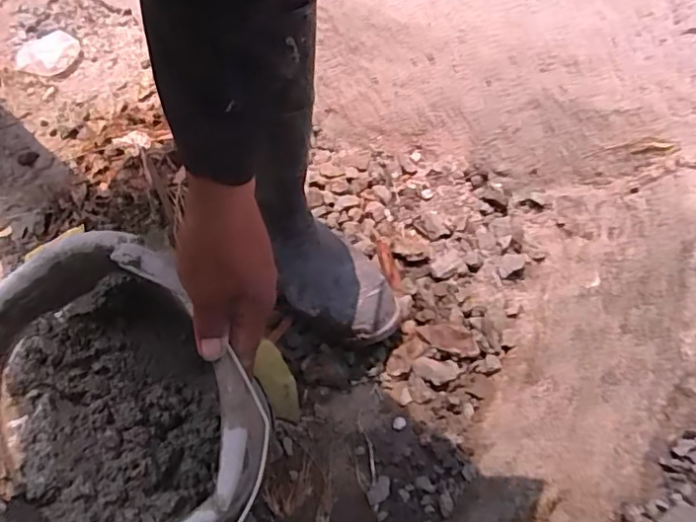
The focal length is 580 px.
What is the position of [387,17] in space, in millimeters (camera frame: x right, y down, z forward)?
(53, -338, 808)

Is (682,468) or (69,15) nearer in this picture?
(682,468)

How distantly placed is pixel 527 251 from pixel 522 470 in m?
0.28

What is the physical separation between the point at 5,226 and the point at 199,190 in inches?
24.24

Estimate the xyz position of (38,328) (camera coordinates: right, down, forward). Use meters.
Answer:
(-0.309, 0.067, 0.552)

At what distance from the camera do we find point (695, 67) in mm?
688

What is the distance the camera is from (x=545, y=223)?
728mm

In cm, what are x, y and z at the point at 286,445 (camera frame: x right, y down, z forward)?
(-6.6, 19.3, 61.4)

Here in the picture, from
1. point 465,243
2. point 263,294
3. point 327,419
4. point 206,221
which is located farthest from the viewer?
point 465,243

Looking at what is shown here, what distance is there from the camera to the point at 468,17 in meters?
0.79

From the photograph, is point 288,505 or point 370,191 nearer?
point 288,505

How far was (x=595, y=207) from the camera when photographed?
2.289ft

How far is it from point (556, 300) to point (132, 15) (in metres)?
0.85

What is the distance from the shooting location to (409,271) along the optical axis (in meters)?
0.71

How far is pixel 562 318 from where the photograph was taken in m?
0.63

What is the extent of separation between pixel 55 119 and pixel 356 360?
660 mm

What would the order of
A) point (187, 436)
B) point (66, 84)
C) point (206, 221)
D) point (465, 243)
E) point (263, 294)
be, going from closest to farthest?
1. point (206, 221)
2. point (263, 294)
3. point (187, 436)
4. point (465, 243)
5. point (66, 84)

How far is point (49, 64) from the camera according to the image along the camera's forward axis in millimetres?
970

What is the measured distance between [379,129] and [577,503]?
0.53 meters

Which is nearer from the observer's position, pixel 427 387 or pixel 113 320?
pixel 113 320

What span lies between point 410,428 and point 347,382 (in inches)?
3.19

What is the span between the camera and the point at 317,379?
64.1cm

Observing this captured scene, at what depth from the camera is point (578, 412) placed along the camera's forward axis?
52.3 cm
